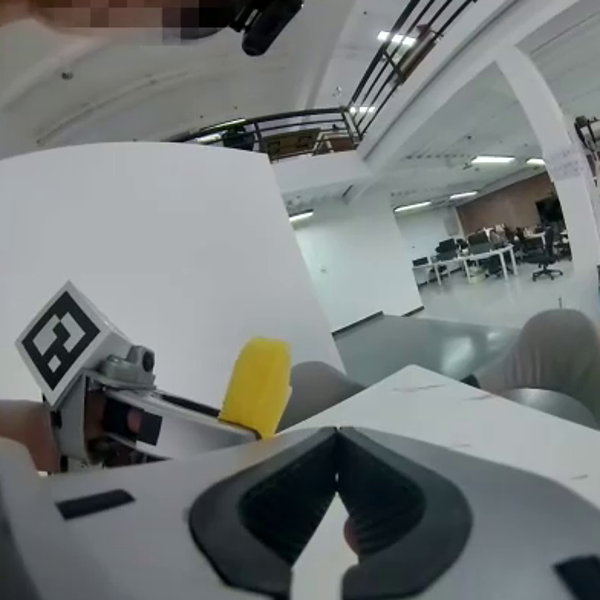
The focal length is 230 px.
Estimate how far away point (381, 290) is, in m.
4.544
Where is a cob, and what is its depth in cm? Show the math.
Location: (253, 384)
Opposite edges: (230, 376), (290, 395)
Apparent span = √((290 − 230)² + (395 − 376)²) = 63 px
Physical span ≈ 4.8 cm
Distance from the camera = focal length × physical span / apparent span = 230 × 4.8 / 63 = 17.5 cm
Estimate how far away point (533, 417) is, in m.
0.342
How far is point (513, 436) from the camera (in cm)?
32.8
